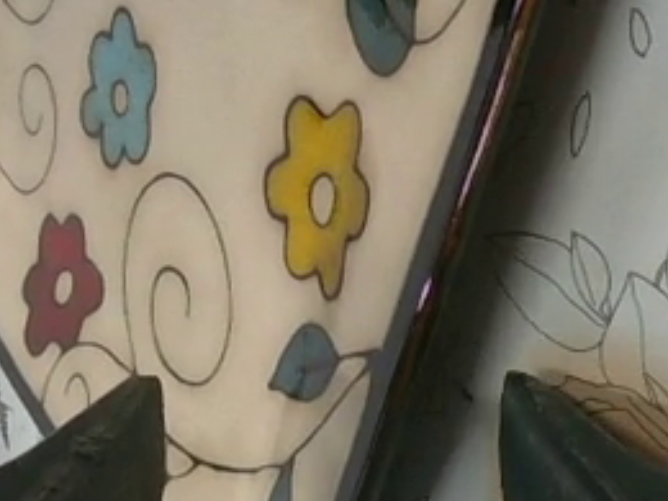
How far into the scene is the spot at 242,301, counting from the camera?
About 18.4 centimeters.

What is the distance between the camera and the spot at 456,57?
About 13.2 centimeters.

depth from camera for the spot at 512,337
About 15.4 centimeters.

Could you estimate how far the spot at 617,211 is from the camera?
About 13.7 centimeters.

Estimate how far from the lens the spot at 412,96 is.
About 14.1 centimeters.

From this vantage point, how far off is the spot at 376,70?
About 14.8 centimeters.

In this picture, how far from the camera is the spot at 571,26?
About 14.0 centimeters.

